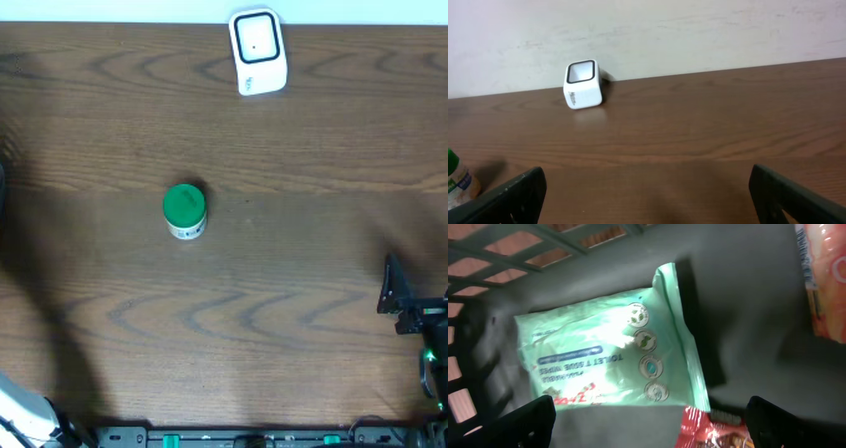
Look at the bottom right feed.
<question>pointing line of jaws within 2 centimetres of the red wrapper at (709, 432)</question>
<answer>no</answer>
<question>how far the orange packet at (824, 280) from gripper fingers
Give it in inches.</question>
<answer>3.9</answer>
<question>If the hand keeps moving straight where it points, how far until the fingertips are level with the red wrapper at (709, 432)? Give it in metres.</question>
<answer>0.015</answer>
